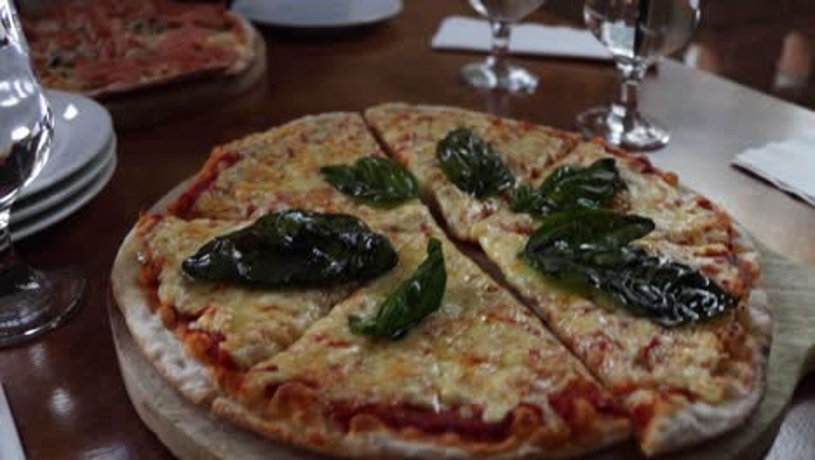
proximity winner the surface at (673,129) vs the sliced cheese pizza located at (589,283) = sliced cheese pizza located at (589,283)
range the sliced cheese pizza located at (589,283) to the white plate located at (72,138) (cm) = 32
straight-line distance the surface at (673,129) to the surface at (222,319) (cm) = 42
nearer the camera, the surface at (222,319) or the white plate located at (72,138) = surface at (222,319)
